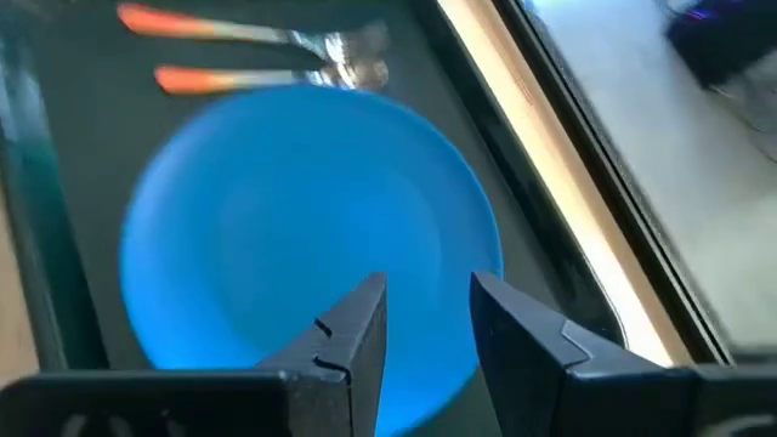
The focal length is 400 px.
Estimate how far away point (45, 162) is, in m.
0.238
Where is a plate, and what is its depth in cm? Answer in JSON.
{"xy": [308, 189], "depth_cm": 28.3}
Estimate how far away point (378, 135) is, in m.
0.307
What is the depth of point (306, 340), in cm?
6.7
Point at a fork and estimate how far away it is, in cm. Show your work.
Location: (338, 47)
Endpoints: (124, 24), (388, 44)
Size in the image = √((388 - 124)² + (44 - 24)²) = 265 px
Actual size ≈ 21.1 cm
Distance = focal length × actual size / size in the image = 400 × 21.1 / 265 = 31.8 cm
